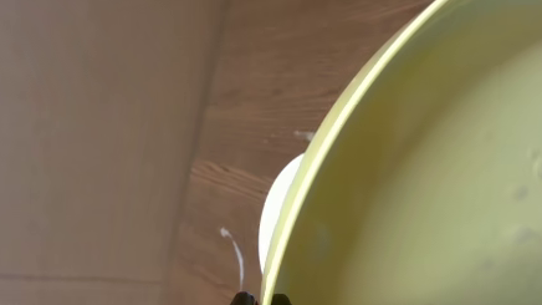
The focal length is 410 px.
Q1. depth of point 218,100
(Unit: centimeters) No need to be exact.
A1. That's 69 centimeters.

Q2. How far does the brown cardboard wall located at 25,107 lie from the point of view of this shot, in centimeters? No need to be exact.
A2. Looks like 56 centimeters.

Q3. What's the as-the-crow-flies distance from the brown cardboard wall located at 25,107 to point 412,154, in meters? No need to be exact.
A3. It comes to 0.60 meters.

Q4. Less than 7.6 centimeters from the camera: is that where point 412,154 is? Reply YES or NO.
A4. NO

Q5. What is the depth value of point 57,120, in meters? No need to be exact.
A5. Close to 0.59 meters.

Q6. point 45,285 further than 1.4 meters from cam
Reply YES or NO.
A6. NO

